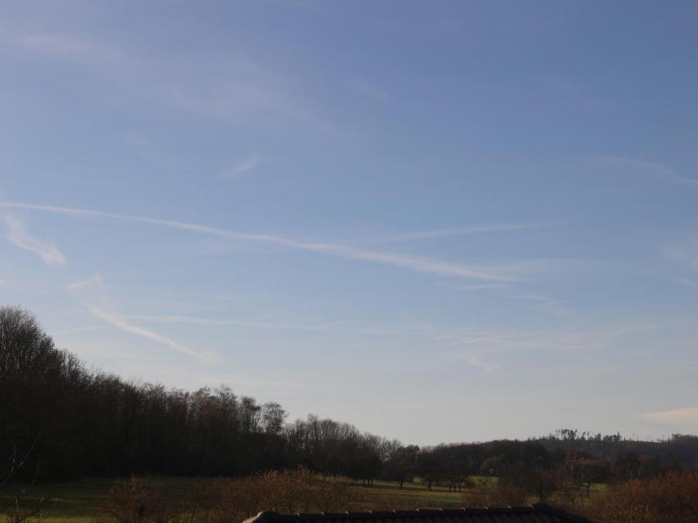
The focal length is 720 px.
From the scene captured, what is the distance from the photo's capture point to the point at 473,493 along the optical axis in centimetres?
4898

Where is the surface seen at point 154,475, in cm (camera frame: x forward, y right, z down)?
(7896, -2124, 2341)

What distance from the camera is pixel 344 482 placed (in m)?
46.4

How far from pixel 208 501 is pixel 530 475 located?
103ft

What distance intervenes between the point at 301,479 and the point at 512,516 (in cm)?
3294

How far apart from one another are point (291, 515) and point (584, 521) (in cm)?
528

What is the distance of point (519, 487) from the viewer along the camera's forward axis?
170ft

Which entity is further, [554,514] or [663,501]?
[663,501]

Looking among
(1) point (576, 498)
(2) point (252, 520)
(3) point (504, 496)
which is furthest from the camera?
(1) point (576, 498)

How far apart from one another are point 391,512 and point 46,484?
64024 mm

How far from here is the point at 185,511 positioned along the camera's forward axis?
37.9 meters

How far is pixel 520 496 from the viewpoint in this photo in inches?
1875

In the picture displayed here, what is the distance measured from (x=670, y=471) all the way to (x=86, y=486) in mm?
51444

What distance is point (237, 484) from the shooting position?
4216 centimetres

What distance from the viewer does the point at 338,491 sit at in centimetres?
4359

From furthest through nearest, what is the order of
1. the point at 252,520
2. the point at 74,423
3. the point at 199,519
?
the point at 74,423 > the point at 199,519 > the point at 252,520

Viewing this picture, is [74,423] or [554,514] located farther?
[74,423]

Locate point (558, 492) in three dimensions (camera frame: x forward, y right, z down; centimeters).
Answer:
(5858, 1689, 1868)

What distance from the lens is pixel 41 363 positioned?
74725mm

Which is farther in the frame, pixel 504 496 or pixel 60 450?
pixel 60 450

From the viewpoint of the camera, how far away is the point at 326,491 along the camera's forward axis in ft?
141

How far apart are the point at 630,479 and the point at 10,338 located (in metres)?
58.6

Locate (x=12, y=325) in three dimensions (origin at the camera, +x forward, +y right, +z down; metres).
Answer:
(73.71, -34.31, 6.56)
